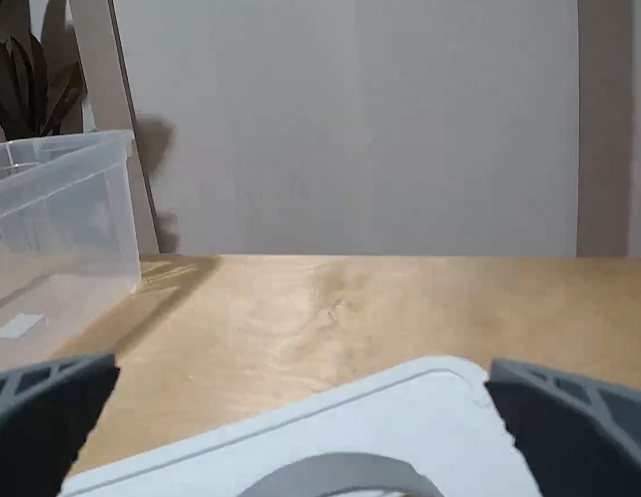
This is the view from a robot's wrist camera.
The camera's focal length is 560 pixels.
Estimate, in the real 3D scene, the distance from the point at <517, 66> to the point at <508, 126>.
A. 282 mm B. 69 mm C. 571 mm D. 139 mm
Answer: D
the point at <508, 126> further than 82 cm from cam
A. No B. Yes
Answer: B
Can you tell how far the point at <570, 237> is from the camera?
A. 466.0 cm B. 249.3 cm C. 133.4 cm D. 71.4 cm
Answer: C
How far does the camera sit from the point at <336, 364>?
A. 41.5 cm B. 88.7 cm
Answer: A
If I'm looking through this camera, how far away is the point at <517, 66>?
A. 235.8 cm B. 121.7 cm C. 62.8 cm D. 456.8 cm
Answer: B
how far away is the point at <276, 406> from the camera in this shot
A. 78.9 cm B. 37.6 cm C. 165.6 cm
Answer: B
